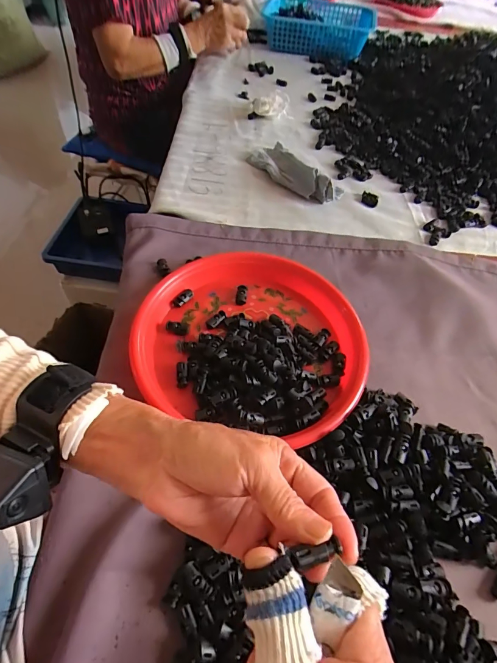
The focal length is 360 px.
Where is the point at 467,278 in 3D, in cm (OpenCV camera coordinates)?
(31.4, -7.7, 51.9)

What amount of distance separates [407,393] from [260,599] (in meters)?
0.31

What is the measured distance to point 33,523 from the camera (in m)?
0.30

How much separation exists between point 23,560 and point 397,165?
768 millimetres

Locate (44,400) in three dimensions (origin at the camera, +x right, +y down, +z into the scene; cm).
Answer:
(-12.7, 4.3, 22.4)

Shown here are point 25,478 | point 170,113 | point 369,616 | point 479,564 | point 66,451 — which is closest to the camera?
point 369,616

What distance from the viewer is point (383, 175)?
66.5cm

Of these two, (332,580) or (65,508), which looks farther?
(65,508)

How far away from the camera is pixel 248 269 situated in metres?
0.47

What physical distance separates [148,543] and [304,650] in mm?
192

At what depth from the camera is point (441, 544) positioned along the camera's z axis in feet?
1.02

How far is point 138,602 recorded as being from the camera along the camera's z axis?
28.2 centimetres

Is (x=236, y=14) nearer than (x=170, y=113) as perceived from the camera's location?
Yes

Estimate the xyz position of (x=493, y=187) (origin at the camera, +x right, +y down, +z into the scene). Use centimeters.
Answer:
(43.8, -25.7, 64.6)

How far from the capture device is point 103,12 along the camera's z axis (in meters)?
0.72

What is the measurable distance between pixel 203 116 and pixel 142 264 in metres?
0.44

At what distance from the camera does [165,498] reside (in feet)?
0.67

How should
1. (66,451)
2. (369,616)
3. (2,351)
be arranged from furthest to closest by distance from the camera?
1. (2,351)
2. (66,451)
3. (369,616)

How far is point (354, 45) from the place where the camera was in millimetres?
1025

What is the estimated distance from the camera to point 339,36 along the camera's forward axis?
0.99 metres

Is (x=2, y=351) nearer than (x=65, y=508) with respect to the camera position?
Yes

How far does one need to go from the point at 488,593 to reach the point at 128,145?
1.21m

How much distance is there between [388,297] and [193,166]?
40.8cm
